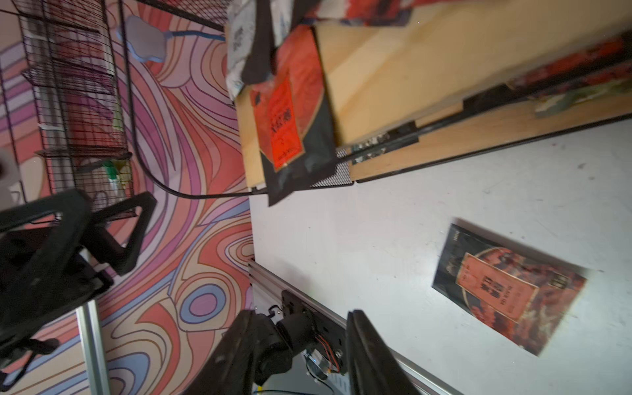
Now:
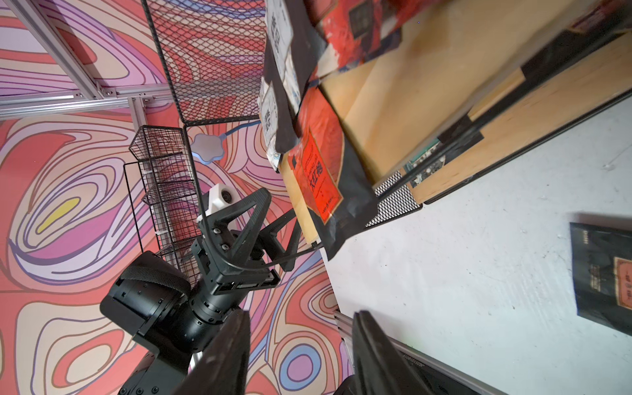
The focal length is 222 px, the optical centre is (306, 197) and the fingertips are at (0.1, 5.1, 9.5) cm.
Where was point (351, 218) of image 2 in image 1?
[305, 172]
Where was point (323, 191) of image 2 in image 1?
[284, 139]
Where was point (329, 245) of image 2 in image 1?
[274, 192]
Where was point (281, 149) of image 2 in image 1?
[247, 79]
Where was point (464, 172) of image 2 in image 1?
[395, 164]
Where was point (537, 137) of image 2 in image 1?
[454, 154]
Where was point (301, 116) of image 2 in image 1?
[282, 52]
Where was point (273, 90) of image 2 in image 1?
[254, 6]
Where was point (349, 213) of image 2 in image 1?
[305, 167]
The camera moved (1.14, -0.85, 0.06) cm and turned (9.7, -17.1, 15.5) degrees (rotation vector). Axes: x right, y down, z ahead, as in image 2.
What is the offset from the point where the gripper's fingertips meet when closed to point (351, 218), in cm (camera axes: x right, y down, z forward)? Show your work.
Match in image 1: (305, 172)
Lens distortion: small
Without the rotation = (305, 172) rotated by (-9.7, 17.1, -15.5) degrees = (371, 201)
Disparity in x = 371 - 351 = 20 px
Pixels from centre = 371 - 306 = 65 px
Depth = (focal length · move right - pixels from centre · move ahead) / disparity = (222 · 1.14 - 65 · 0.06) / 20 = (253.08 - 3.9) / 20 = 249.18 / 20 = 12.5 cm
Right of the camera = (x - centre x) · depth / focal length = (351 - 306) · 12.5 / 222 = 2.5 cm
Down from the camera = (y - centre y) · depth / focal length = (218 - 197) · 12.5 / 222 = 1.2 cm
From the fingertips = (right, down, depth) - fingertips = (2.5, 1.2, 12.5) - (0.1, 5.1, 9.5) = (2.4, -3.9, 3.0) cm
Between the fingers? no
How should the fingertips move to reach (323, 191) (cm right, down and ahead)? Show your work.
Match in image 1: (284, 139)
Lens distortion: small
Without the rotation = (284, 139) rotated by (-9.7, 17.1, -15.5) degrees = (340, 176)
Disparity in x = 340 - 323 = 17 px
Pixels from centre = 340 - 306 = 34 px
Depth = (focal length · move right - pixels from centre · move ahead) / disparity = (222 · 1.14 - 34 · 0.06) / 17 = (253.08 - 2.04) / 17 = 251.04 / 17 = 14.8 cm
Right of the camera = (x - centre x) · depth / focal length = (323 - 306) · 14.8 / 222 = 1.1 cm
Down from the camera = (y - centre y) · depth / focal length = (191 - 197) · 14.8 / 222 = -0.4 cm
From the fingertips = (right, down, depth) - fingertips = (1.1, -0.4, 14.8) - (0.1, 5.1, 9.5) = (1.0, -5.5, 5.3) cm
Between the fingers? no
